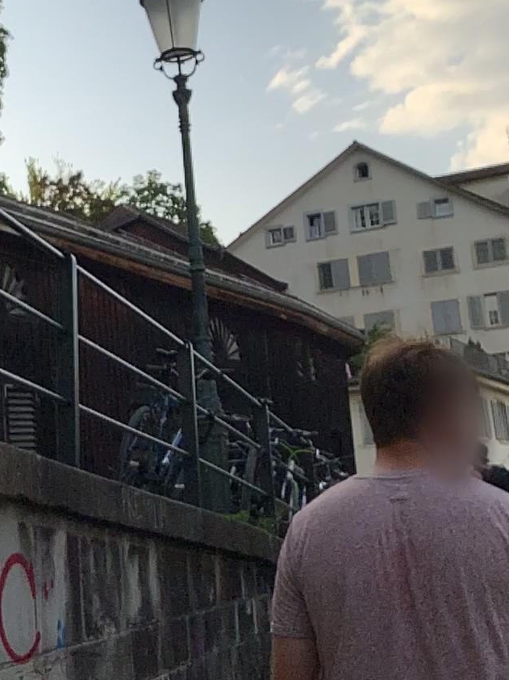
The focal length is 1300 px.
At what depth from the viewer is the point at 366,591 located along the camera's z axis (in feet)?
7.48

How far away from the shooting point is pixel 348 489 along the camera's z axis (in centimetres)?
240

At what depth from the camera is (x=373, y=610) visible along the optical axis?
227 cm

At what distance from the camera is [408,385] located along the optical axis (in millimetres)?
2442

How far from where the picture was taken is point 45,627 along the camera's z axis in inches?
179
